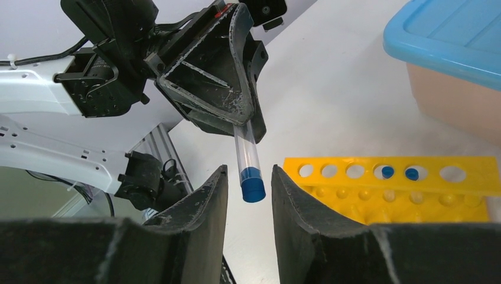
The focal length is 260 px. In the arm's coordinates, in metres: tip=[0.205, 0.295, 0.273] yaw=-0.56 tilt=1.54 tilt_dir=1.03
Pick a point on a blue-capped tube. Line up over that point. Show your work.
Blue-capped tube: pixel (249, 170)
Going straight down, the gripper lands at: (249, 170)
Gap right in the image ≈ 0.004 m
Gap up in the image ≈ -0.005 m
Image right, in the arm's axes = (cos(yaw), sin(yaw)) = (cos(-0.56), sin(-0.56)) = (0.847, -0.531)
Image up, in the arm's axes = (-sin(yaw), cos(yaw)) = (0.531, 0.847)
Move = gap right * image right + gap up * image up = 0.004 * (0.847, -0.531) + (-0.005) * (0.531, 0.847) = (0.001, -0.006) m
New position = tip + move = (0.205, 0.295) + (0.001, -0.006) = (0.206, 0.289) m
Length of the move = sqrt(0.001^2 + (-0.006)^2) = 0.006 m
Lined up to begin with (within 0.02 m)? 0.006 < 0.02, so yes
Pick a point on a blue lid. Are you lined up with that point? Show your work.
Blue lid: pixel (442, 32)
Going straight down, the gripper lands at: (249, 170)
Gap right in the image ≈ 0.178 m
Gap up in the image ≈ 0.193 m
Image right, in the arm's axes = (cos(yaw), sin(yaw)) = (cos(-0.56), sin(-0.56)) = (0.847, -0.531)
Image up, in the arm's axes = (-sin(yaw), cos(yaw)) = (0.531, 0.847)
Move = gap right * image right + gap up * image up = 0.178 * (0.847, -0.531) + 0.193 * (0.531, 0.847) = (0.253, 0.069) m
New position = tip + move = (0.205, 0.295) + (0.253, 0.069) = (0.458, 0.364) m
Length of the move = sqrt(0.253^2 + 0.069^2) = 0.262 m
Lined up (within 0.02 m)? 0.262 >= 0.02, so no
